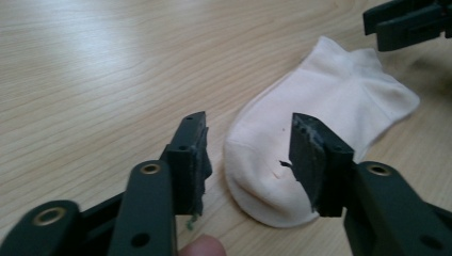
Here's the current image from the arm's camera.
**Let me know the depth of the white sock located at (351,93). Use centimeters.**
17.8 cm

